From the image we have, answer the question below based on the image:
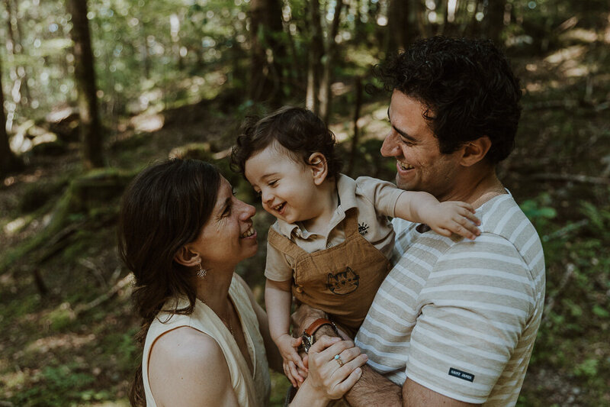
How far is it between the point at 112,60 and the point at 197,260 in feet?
56.7

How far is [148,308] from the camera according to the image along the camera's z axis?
1859 millimetres

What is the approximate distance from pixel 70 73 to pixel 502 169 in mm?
19732

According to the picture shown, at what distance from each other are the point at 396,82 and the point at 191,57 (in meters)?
19.5

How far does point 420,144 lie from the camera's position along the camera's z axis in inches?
71.1

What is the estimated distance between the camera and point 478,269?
1440mm

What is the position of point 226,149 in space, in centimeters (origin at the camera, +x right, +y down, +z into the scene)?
(-164, -114, 878)

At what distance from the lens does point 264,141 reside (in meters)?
2.05

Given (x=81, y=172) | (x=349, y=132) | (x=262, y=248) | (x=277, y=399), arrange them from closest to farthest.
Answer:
1. (x=277, y=399)
2. (x=262, y=248)
3. (x=349, y=132)
4. (x=81, y=172)

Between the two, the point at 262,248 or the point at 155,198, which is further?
the point at 262,248

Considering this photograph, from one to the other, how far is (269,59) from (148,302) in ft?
12.5

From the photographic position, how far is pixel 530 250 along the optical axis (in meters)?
1.50

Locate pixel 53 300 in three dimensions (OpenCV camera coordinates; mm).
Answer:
(-4048, 1560, 6723)

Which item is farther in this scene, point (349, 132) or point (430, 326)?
point (349, 132)

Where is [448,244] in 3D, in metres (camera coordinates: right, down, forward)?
(0.56, 0.16, 1.63)

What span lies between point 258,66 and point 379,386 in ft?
15.4

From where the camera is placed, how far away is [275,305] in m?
2.14

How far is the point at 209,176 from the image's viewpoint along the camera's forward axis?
188 cm

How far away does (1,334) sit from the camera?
6156 mm

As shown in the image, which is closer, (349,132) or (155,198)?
(155,198)

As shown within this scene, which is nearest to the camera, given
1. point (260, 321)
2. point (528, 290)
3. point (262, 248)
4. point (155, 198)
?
point (528, 290)

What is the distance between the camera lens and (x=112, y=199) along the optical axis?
27.5 feet

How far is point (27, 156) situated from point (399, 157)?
50.3 feet
